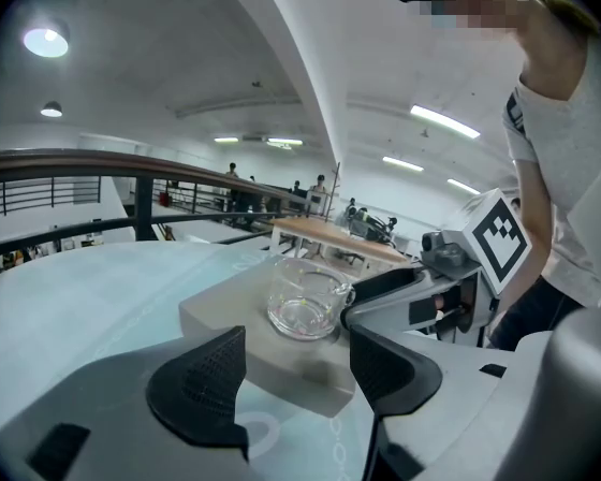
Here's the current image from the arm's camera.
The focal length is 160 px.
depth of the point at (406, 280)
0.16 metres
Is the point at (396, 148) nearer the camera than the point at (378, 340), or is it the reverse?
the point at (378, 340)
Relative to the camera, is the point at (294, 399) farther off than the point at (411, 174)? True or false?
false
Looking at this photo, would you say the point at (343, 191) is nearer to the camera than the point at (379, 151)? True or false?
false
